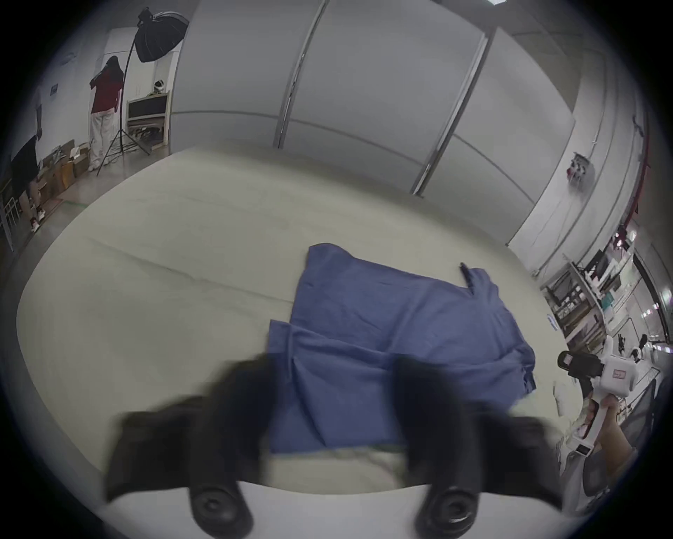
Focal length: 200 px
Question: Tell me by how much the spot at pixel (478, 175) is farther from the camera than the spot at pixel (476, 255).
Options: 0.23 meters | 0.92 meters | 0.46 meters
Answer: 0.46 meters

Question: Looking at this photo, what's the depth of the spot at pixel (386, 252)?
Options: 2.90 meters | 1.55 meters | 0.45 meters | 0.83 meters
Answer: 0.45 meters

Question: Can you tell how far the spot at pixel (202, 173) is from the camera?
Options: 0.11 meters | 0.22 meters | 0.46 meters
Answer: 0.46 meters

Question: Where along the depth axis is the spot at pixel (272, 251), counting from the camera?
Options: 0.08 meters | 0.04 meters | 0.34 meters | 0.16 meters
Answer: 0.34 meters

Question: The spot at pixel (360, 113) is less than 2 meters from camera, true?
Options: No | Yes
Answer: Yes

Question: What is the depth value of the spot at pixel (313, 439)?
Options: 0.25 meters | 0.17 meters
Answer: 0.17 meters

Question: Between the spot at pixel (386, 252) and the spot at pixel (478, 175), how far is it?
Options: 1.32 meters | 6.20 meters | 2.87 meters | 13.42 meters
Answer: 1.32 meters

